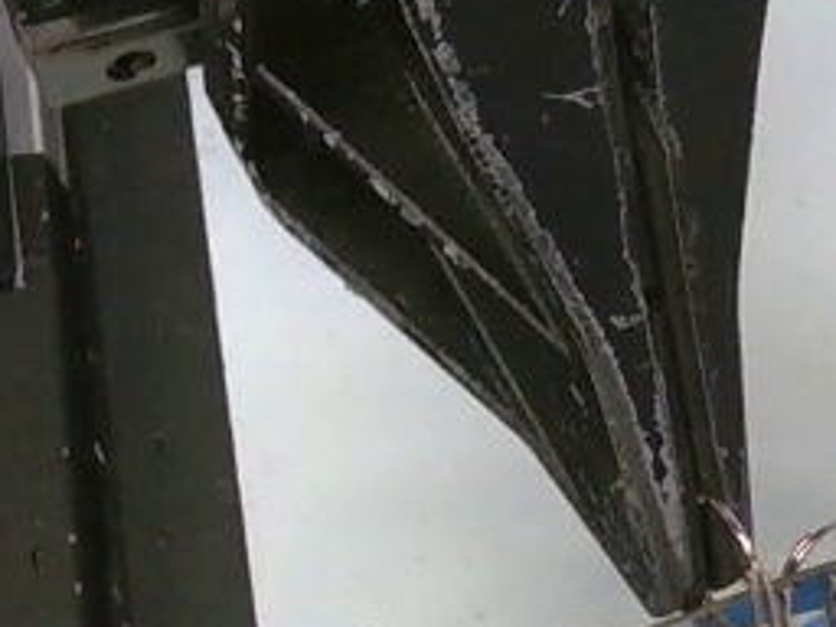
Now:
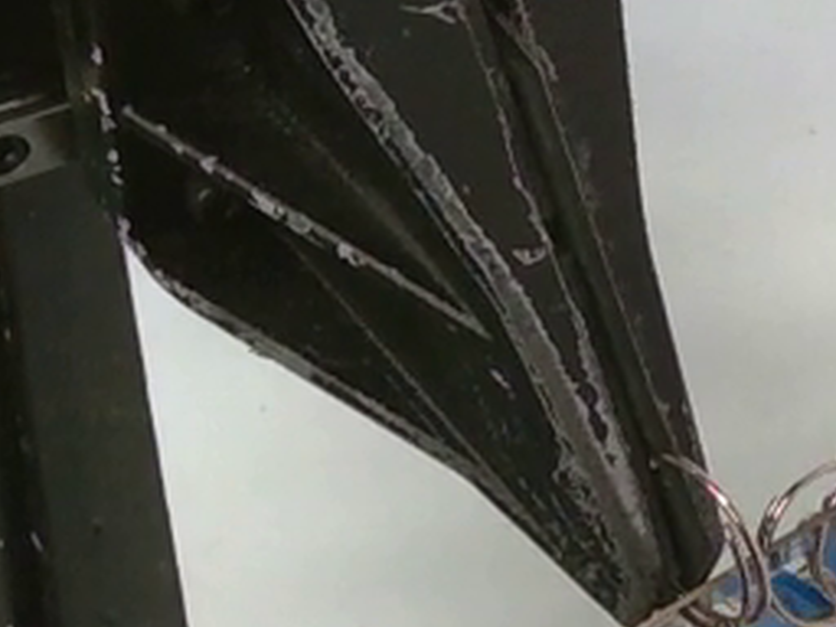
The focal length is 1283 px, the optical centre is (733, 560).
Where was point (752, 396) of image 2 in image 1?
[816, 349]
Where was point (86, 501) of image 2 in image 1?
[150, 414]
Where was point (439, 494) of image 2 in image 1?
[499, 429]
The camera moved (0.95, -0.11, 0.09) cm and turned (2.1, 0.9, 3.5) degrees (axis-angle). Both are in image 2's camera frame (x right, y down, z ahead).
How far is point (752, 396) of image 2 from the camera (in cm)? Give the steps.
In image 1: (816, 349)
Lens distortion: small
Corrected for the turn = (816, 349) rotated by (-2.1, -0.9, -3.5) degrees = (784, 393)
Shift in x = 784 - 752 = 32 px
Pixels from centre = 784 - 733 = 51 px
Depth = (focal length × move right - pixels from centre × move ahead) / shift = (1283 × 0.95 - 51 × 0.09) / 32 = (1218.85 - 4.59) / 32 = 1214.26 / 32 = 37.9 cm
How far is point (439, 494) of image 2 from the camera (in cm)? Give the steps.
In image 1: (499, 429)
Lens distortion: small
Corrected for the turn = (499, 429) rotated by (-2.1, -0.9, -3.5) degrees = (473, 491)
Shift in x = 473 - 439 = 34 px
Pixels from centre = 473 - 733 = -260 px
Depth = (focal length × move right - pixels from centre × move ahead) / shift = (1283 × 0.95 - (-260) × 0.09) / 34 = (1218.85 - (-23.4)) / 34 = 1242.25 / 34 = 36.5 cm
